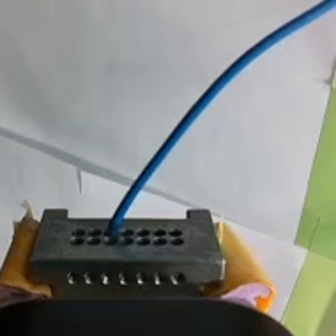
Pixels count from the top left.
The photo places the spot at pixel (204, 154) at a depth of 0.40 meters.
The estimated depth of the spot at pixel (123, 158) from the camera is 0.43 meters.
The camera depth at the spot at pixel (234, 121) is 0.38 meters.
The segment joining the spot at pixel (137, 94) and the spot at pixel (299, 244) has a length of 0.16 meters.
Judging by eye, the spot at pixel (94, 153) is 0.44 meters from the camera.
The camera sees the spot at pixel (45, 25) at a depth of 0.41 meters.
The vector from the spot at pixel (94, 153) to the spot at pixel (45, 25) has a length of 0.11 meters.
